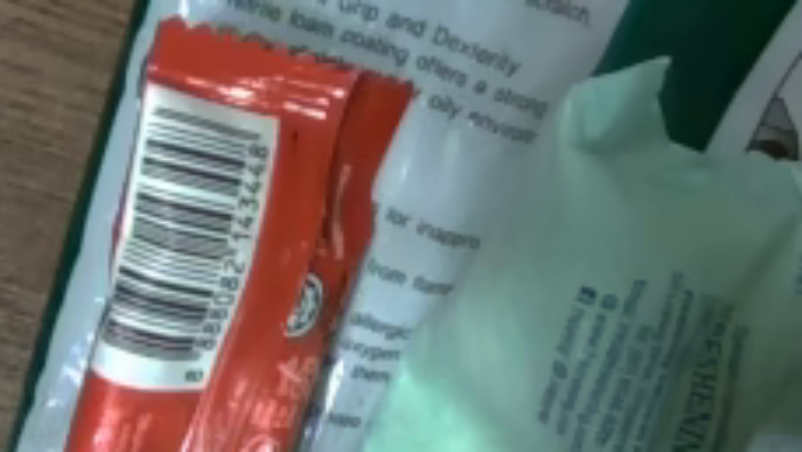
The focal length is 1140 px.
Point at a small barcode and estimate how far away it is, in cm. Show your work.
Pixel: (190, 226)
Endpoints: (157, 388), (214, 106)
Apparent size = sqrt((214 - 157)**2 + (388 - 106)**2) = 288 px
Real size ~ 3.3 cm
Distance from the camera = focal length * real size / apparent size = 1140 * 3.3 / 288 = 13.1 cm
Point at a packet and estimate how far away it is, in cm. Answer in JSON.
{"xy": [267, 124], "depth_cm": 12.8}
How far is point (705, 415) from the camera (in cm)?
12.6
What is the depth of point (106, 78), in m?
0.147
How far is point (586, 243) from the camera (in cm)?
12.7
